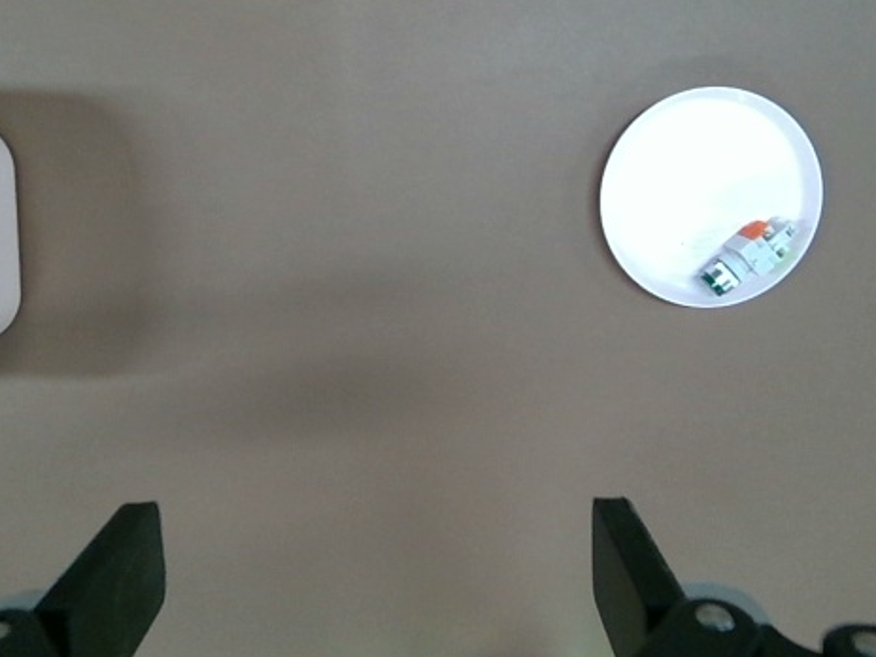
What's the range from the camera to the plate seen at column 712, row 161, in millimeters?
616 mm
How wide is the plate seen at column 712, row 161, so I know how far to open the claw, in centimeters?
18.6 cm
